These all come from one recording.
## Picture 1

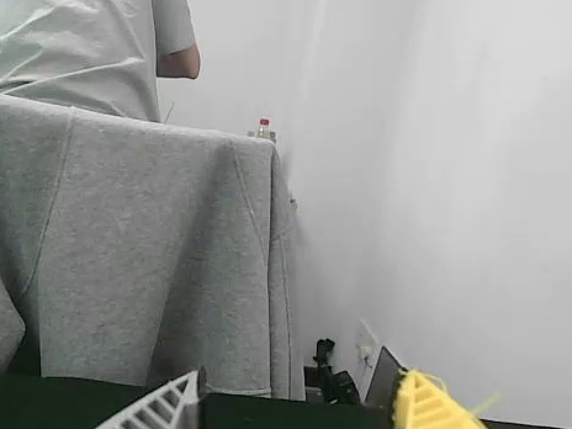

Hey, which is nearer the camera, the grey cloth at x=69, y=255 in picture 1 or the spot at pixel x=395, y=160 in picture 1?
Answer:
the grey cloth at x=69, y=255 in picture 1
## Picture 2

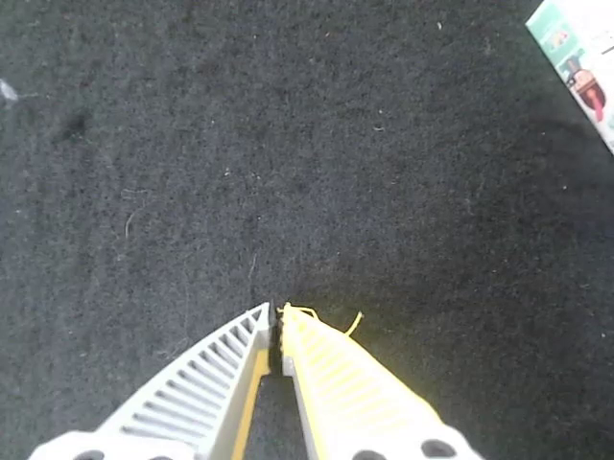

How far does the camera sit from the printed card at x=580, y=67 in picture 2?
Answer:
~13 centimeters
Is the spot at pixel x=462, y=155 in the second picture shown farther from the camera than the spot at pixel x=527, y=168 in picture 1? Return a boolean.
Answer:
false
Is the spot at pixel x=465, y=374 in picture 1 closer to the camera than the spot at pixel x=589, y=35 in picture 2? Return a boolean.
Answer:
false
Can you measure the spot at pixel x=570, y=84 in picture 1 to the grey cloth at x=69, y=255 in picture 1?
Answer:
~110 centimeters
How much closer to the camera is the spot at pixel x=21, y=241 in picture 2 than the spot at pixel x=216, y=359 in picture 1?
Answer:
63 centimeters
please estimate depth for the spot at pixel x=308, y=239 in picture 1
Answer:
~241 centimeters
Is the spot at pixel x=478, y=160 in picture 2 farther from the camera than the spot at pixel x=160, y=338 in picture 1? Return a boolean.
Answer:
false
